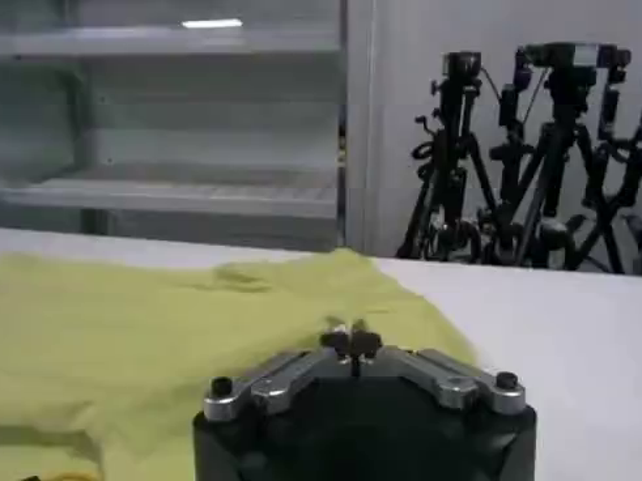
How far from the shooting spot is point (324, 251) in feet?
4.624

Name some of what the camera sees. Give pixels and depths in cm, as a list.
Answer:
- shirt [114,340]: 35.9 cm

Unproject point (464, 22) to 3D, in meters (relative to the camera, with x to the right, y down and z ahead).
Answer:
(0.443, -0.668, 1.317)

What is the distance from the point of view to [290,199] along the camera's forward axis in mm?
1011

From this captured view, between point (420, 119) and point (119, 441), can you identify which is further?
point (420, 119)

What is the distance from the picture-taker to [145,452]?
0.248m

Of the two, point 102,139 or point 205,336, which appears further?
point 102,139

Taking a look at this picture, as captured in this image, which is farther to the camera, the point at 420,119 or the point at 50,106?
the point at 50,106

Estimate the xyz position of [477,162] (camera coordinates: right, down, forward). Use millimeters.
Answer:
(392, -194, 1067)

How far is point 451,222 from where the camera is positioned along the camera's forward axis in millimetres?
993

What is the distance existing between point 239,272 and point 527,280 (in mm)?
310

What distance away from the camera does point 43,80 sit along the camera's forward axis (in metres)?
1.323

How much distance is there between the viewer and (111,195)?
1.101m

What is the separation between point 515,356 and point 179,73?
1332 mm

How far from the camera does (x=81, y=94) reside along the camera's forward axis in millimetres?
1433

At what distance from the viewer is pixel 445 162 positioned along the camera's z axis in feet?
3.196

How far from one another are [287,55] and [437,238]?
699mm

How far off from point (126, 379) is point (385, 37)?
131.5 centimetres
